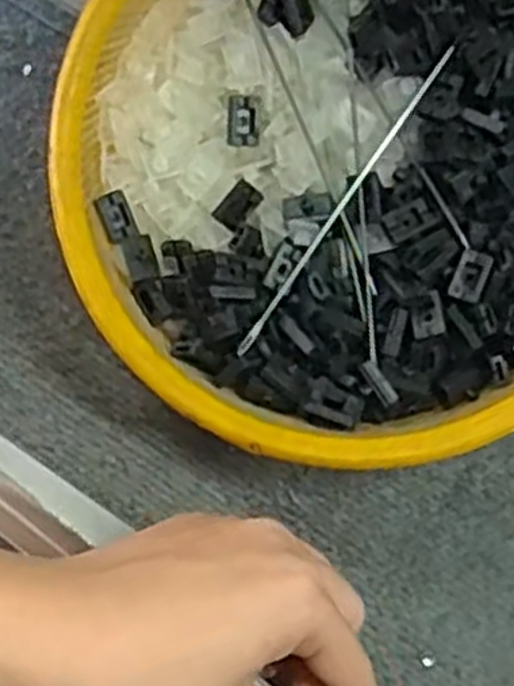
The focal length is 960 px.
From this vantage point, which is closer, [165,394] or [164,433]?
[165,394]

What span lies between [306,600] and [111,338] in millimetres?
143

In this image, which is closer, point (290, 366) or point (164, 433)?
point (290, 366)

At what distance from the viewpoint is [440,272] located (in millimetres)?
389

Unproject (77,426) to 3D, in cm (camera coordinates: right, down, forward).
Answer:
(-8.2, 3.9, 43.3)

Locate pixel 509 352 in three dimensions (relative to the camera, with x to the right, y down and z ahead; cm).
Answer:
(9.9, 0.4, 38.5)

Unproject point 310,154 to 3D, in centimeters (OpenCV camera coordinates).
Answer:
(2.2, -7.7, 40.5)

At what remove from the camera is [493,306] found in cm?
38.7

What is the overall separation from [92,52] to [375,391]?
0.569ft

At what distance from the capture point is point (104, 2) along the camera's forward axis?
375mm

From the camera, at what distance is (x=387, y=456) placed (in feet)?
1.20

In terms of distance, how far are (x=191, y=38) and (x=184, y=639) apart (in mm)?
244

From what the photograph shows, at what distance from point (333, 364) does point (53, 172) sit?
135 millimetres

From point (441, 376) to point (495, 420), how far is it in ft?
0.12

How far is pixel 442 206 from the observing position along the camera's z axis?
39.1 cm

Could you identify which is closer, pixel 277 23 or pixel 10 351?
pixel 277 23

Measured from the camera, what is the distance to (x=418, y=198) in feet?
1.28

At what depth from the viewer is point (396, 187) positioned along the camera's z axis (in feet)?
1.30

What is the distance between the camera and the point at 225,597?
0.28 metres

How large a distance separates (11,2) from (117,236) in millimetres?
165

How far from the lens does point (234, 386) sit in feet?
1.30
